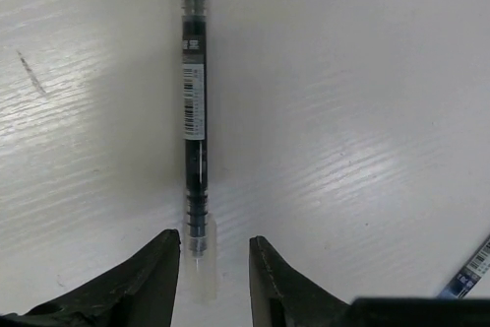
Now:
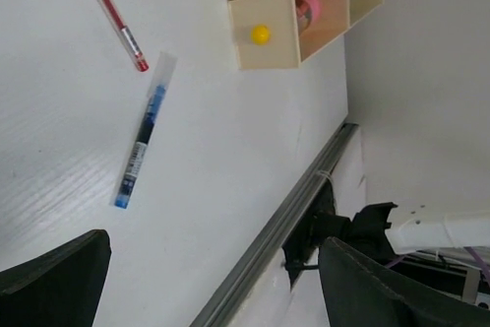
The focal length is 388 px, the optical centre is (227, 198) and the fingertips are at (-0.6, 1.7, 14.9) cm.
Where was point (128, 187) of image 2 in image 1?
[463, 286]
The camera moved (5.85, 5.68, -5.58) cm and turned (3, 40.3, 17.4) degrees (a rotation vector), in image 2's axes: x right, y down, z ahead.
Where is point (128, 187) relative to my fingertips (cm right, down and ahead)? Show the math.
Match in image 1: (463, 286)
Lens distortion: small
Without the rotation = (463, 286) rotated by (-3, -40.3, -17.4) degrees = (186, 268)
Disparity in y = 268 − 187 = 81 px
Pixels from centre = 268 − 198 = 70 px
Depth = (focal length × move down − pixels from centre × move ahead) / disparity = (388 × 5.68 − 70 × (-5.58)) / 81 = (2203.84 − (-390.6)) / 81 = 2594.44 / 81 = 32.0 cm
Right of the camera = (x − centre x) × depth / focal length = (128 − 227) × 32.0 / 388 = -8.2 cm
Down from the camera = (y − centre y) × depth / focal length = (187 − 198) × 32.0 / 388 = -0.9 cm
From the fingertips = (right, down, depth) − fingertips = (-8.2, -0.9, 32.0) − (-0.6, 1.7, 14.9) = (-7.6, -2.6, 17.1) cm
Would the fingertips close on that exact spot? no
